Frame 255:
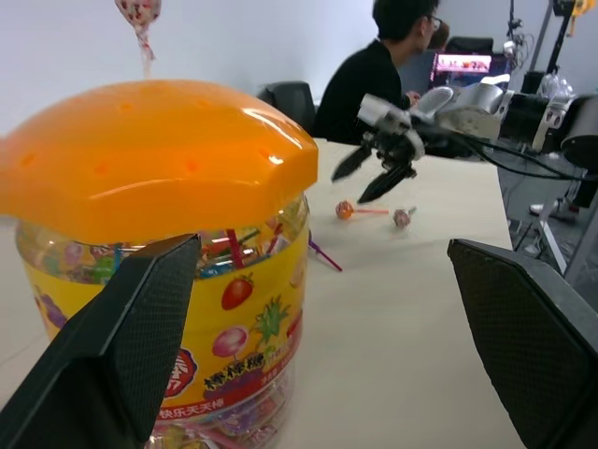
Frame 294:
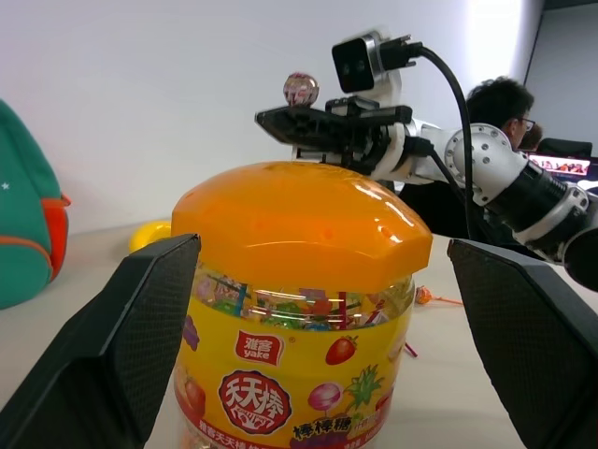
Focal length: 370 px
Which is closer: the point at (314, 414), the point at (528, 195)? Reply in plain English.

The point at (314, 414) is closer.

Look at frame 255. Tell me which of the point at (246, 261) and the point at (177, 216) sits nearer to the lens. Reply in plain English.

Pretty sure it's the point at (177, 216).

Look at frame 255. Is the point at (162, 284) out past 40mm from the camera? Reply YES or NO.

YES

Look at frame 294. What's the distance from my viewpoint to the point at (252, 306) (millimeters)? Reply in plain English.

152mm from the camera.

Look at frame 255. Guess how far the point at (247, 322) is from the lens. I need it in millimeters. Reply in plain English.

About 153mm from the camera.

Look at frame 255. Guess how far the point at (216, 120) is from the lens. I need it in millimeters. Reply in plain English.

Its depth is about 139mm.

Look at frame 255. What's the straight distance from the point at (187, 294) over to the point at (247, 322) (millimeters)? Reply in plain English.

Best guess: 67mm.

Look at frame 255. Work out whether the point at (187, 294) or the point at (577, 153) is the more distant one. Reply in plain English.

The more distant is the point at (577, 153).

